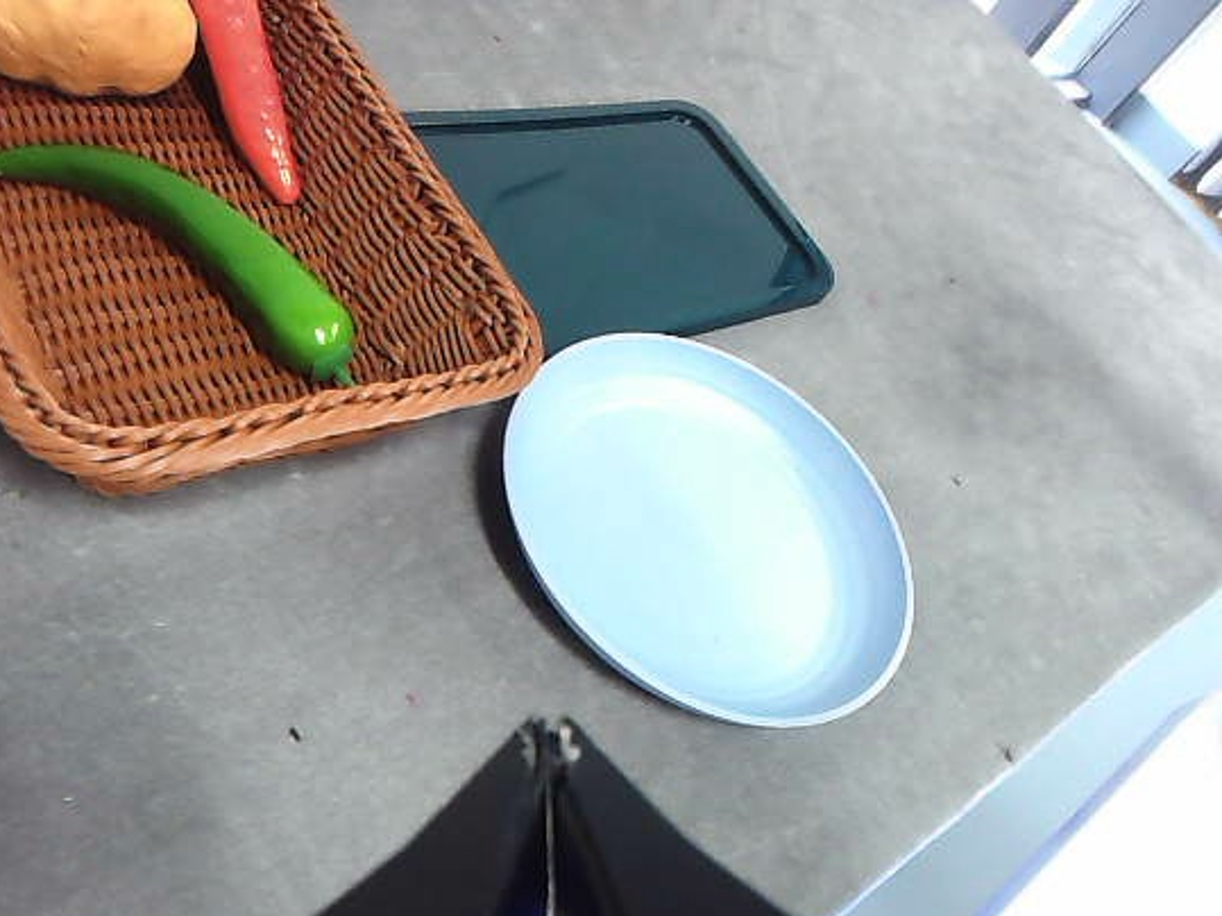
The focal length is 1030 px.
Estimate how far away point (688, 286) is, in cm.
55.6
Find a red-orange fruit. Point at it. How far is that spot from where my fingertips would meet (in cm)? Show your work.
Where the fingertips would meet: pixel (549, 754), depth ≈ 13.3 cm
Red-orange fruit: pixel (250, 94), depth ≈ 43.8 cm
Ahead = object depth − fingertip depth = 43.8 − 13.3 = 30.5 cm
Right of the fingertips ≈ -12.7 cm
Down from the fingertips ≈ -21.8 cm
Distance = √(ahead² + right² + down²) = √(30.5² + (-12.7)² + (-21.8)²) = 39.6 cm
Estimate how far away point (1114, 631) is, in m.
0.550
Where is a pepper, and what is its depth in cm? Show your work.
Location: (196, 221)
Opposite edges: (37, 145), (355, 347)
Size in the image = √((355 − 37)² + (347 − 145)²) = 377 px
True size ≈ 14.3 cm
Distance from the camera = focal length × true size ÷ size in the image = 1030 × 14.3 ÷ 377 = 39.1 cm
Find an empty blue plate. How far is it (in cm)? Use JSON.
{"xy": [703, 522], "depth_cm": 47.0}
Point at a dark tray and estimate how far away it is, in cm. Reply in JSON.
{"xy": [624, 216], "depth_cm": 56.5}
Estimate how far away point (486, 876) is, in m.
0.089
